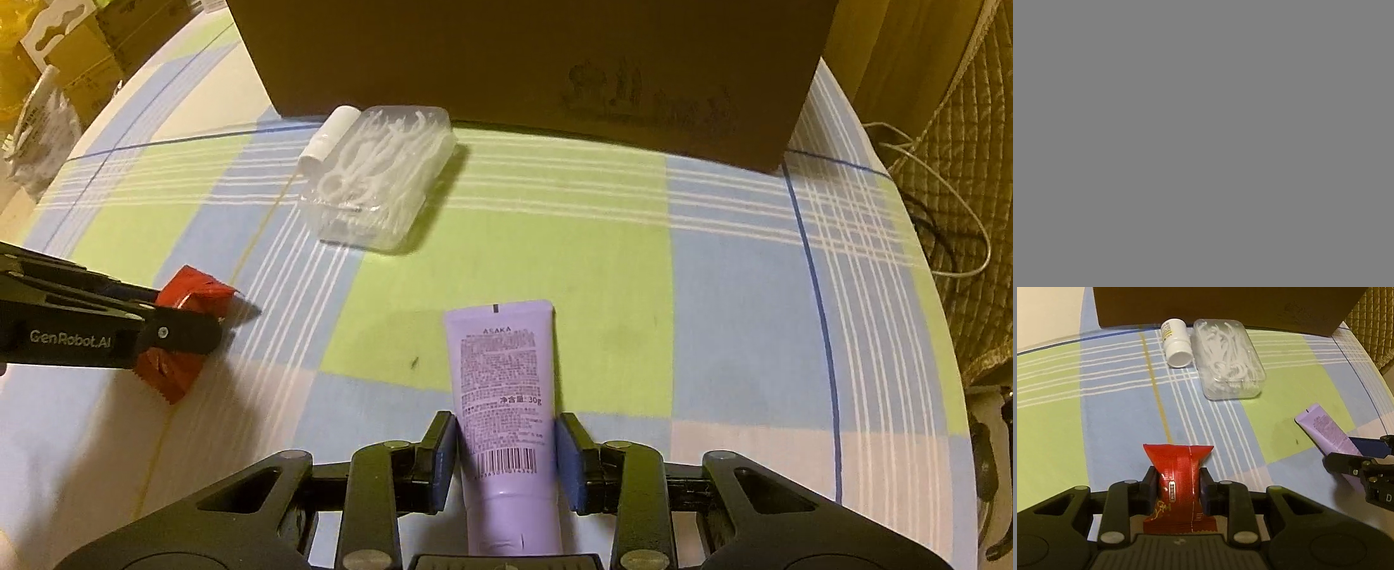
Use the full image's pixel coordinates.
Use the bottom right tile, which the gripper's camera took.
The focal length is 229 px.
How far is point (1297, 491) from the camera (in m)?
0.178
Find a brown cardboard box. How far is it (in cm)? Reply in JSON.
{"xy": [1216, 287], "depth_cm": 20.2}
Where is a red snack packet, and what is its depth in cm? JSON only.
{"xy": [1179, 473], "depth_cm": 14.1}
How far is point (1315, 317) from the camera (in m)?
0.250
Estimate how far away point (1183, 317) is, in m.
0.236
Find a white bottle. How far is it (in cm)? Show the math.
Pixel: (1176, 346)
Endpoints: (1162, 345), (1190, 340)
Span in the image = sqrt((1190 - 1162)**2 + (345 - 340)**2) = 28 px
Real span ~ 2.7 cm
Depth = focal length * real span / span in the image = 229 * 2.7 / 28 = 22.1 cm
